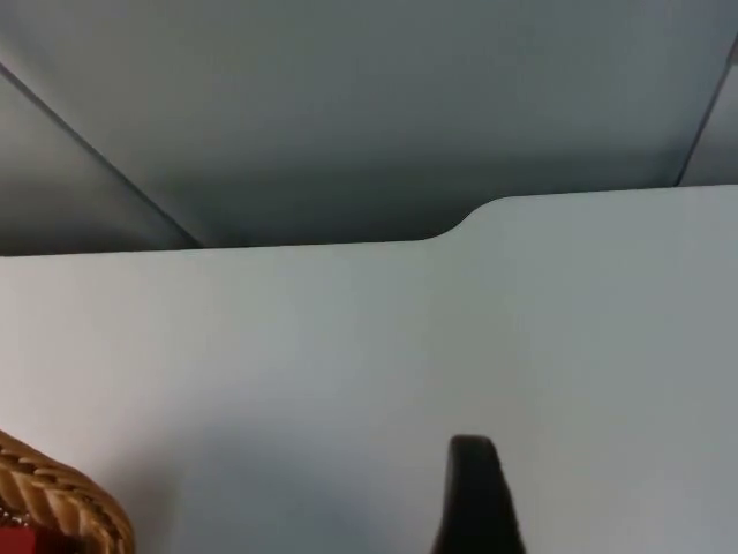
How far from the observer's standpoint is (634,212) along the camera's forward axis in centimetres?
46.9

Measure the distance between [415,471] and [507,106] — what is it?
23.4cm

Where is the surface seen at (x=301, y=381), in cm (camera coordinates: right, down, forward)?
(-4.5, 5.7, 47.8)

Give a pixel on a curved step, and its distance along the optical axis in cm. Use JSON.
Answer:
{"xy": [461, 225], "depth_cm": 49.3}

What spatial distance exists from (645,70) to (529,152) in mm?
102

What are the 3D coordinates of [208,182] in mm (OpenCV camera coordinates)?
(-125, -90, 552)

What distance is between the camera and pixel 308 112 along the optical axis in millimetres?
453

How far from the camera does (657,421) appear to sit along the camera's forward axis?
42.2 centimetres

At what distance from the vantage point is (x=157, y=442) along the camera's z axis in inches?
19.09

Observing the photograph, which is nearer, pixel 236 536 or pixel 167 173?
pixel 236 536

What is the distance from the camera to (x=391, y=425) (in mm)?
455

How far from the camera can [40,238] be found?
0.672 metres

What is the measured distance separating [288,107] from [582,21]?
184mm

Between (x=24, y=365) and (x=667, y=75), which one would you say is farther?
(x=24, y=365)

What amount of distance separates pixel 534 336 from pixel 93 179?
0.361m

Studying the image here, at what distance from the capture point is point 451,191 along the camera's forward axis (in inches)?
21.25

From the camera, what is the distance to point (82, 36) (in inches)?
15.61
